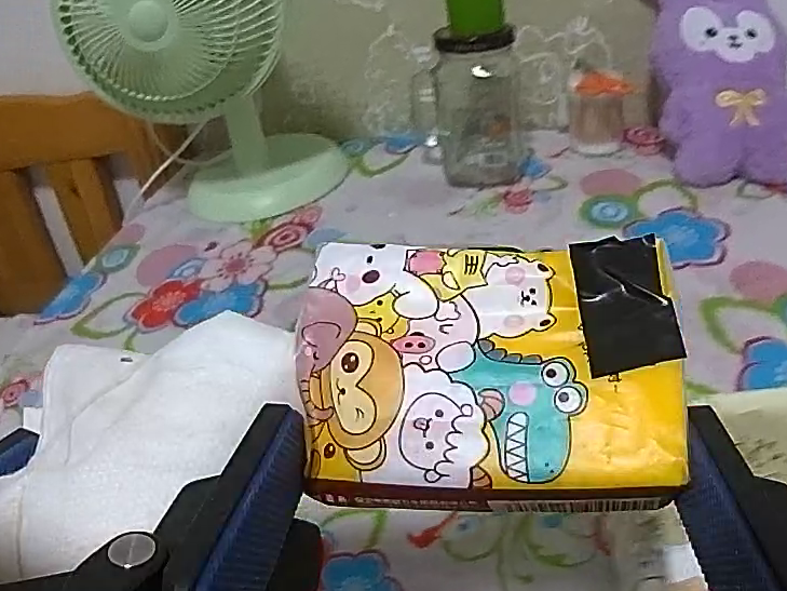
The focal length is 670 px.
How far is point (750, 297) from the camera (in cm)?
43.1
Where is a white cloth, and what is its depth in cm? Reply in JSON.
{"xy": [129, 425], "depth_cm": 11.0}
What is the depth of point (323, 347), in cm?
12.2
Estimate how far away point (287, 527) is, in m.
0.10
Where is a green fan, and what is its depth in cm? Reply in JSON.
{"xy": [165, 1], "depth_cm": 44.2}
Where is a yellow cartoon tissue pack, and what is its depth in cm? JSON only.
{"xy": [459, 376], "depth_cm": 11.5}
